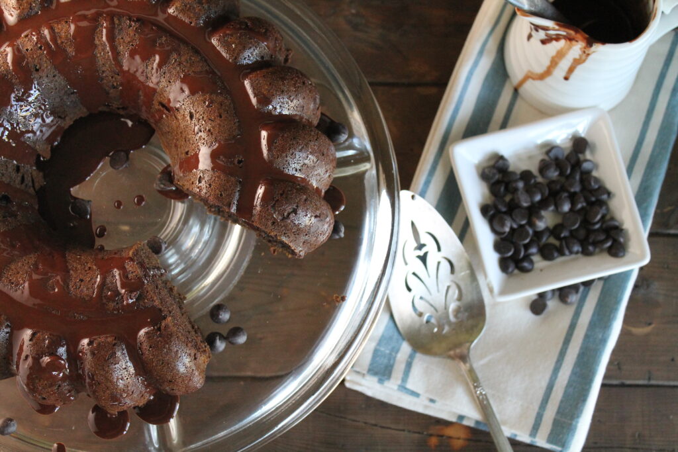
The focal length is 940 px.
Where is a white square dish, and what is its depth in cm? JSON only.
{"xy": [528, 159], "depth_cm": 62.4}
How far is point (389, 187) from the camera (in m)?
0.56
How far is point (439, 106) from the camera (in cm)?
63.4
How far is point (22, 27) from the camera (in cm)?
52.8
